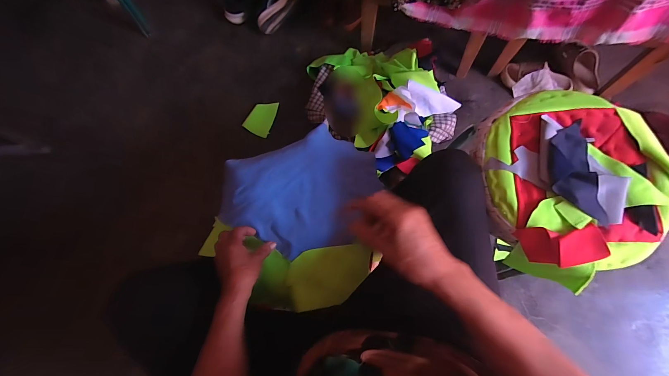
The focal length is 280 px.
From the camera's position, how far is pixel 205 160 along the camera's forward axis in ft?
2.858

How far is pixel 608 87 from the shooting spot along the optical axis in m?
0.888

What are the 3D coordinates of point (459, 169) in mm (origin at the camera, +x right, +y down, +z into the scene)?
(197, -30, 444)

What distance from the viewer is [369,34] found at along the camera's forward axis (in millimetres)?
941

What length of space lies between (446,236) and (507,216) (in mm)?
100

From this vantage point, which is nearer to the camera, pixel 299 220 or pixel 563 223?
pixel 563 223

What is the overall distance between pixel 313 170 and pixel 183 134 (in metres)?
0.548

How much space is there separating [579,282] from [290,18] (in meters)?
1.174

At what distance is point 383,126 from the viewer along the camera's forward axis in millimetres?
826

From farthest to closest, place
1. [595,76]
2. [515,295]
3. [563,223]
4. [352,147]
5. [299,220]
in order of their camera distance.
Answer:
[595,76] → [515,295] → [352,147] → [299,220] → [563,223]

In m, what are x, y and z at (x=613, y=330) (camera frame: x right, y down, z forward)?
(0.764, 0.391, 0.771)

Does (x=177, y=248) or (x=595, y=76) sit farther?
(x=595, y=76)

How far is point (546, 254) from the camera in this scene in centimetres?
41.0

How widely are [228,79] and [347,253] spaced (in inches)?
31.90

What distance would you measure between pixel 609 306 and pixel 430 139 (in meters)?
0.680

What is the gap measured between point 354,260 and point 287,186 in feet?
0.635

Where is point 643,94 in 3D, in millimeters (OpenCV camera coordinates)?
(1107, -335, 1008)

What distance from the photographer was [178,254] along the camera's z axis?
0.877 metres

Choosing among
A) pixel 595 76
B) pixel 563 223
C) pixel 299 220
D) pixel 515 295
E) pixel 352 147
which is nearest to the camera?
pixel 563 223

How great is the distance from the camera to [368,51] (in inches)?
38.63

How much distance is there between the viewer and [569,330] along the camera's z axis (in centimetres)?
75.5

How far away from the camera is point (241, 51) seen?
105.3cm

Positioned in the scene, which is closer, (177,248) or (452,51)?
(177,248)
